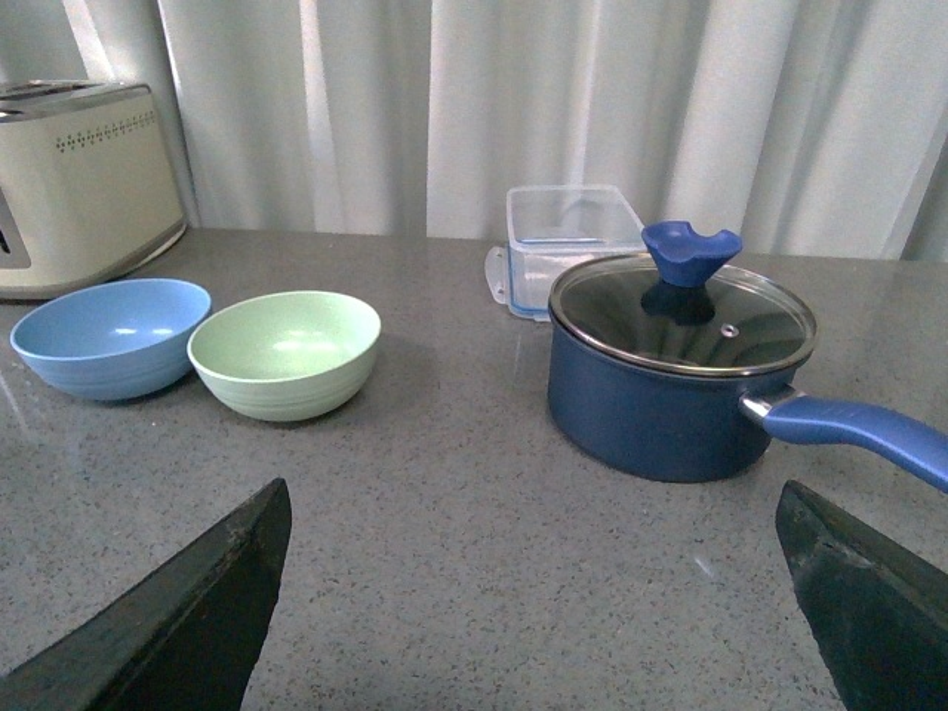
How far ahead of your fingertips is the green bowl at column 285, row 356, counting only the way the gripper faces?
Roughly 34 cm.

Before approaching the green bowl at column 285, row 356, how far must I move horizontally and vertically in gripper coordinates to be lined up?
You'd move 16 cm left and 17 cm down.

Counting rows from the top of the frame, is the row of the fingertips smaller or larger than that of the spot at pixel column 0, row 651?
The row number is smaller for the fingertips.

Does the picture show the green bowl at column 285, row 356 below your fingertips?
No.

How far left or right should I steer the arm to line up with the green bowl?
Maybe 16 cm left.

